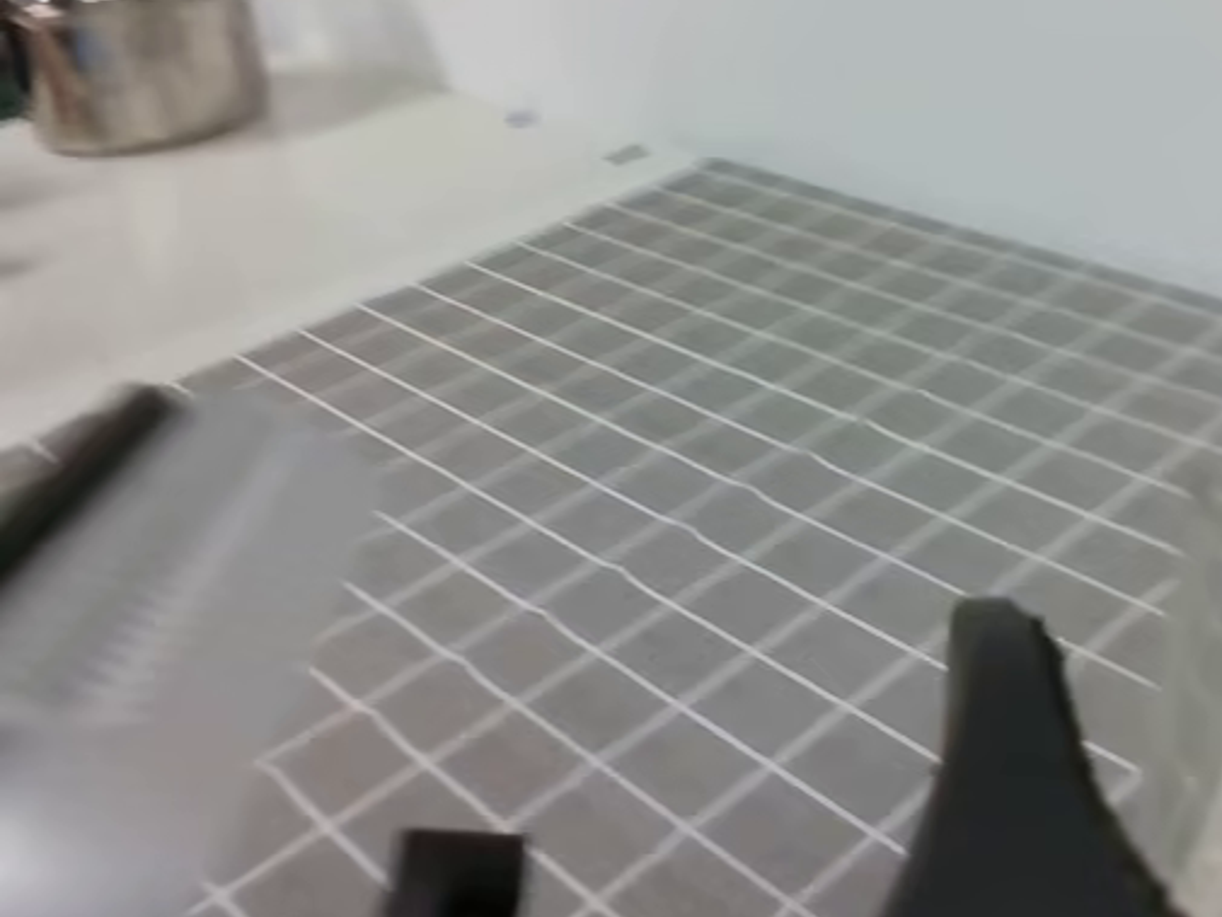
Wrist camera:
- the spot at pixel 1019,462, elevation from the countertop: 0.0 centimetres
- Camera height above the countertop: 34.5 centimetres
